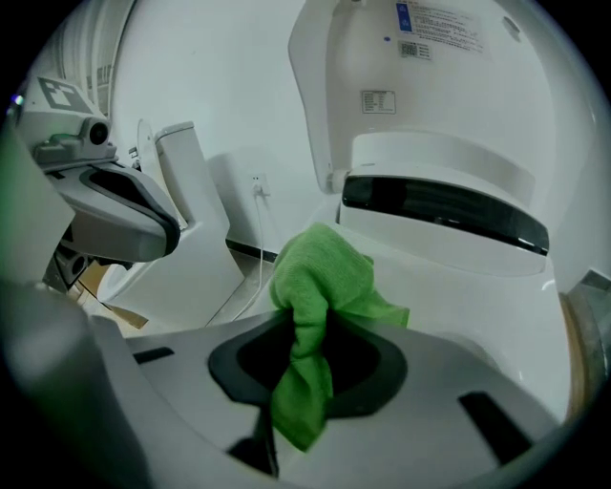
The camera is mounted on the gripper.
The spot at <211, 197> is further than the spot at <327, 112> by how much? About 28.3 cm.
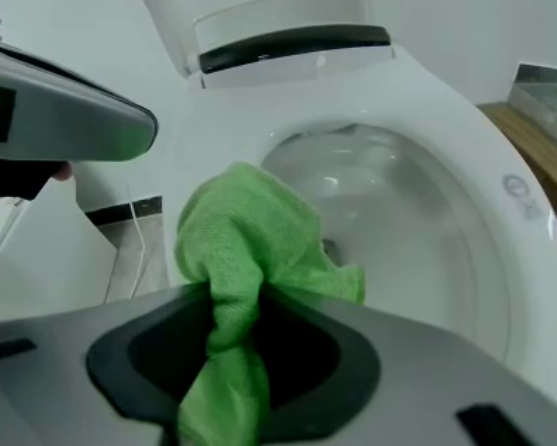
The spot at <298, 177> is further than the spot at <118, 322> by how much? About 33.0 cm.
